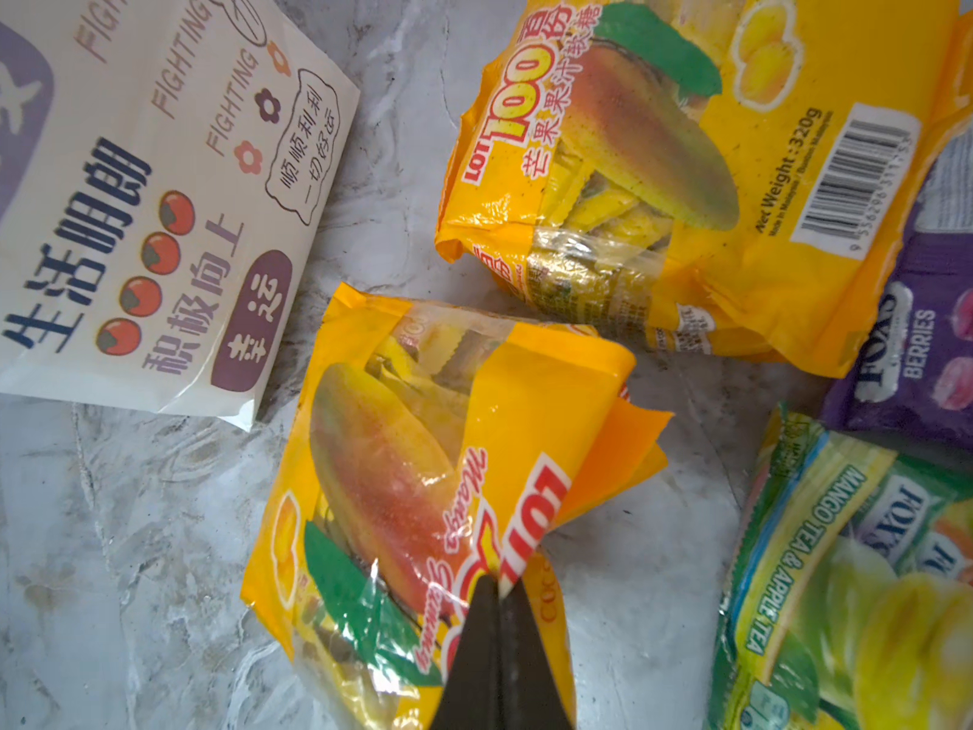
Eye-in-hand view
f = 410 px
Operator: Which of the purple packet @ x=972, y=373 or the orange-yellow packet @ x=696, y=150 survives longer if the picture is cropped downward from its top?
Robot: The purple packet.
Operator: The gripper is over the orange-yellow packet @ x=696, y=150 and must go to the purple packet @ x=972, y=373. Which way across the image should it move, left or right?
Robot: Right.
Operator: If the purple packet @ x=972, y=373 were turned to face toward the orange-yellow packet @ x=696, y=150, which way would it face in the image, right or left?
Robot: Left.
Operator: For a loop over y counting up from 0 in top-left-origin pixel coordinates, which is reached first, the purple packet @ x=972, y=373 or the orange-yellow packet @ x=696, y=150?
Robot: The orange-yellow packet.
